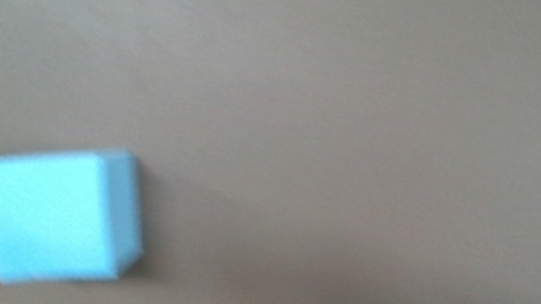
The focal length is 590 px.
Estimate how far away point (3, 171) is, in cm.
29.8
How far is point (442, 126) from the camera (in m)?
0.346
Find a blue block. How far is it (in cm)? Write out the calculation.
Position in the image: (63, 210)
Edges: (58, 153), (65, 278)
Size in the image = √((65 − 58)² + (278 − 153)²) = 125 px
Actual size ≈ 6.4 cm
Distance = focal length × actual size / size in the image = 590 × 6.4 / 125 = 30.2 cm
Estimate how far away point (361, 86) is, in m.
0.344
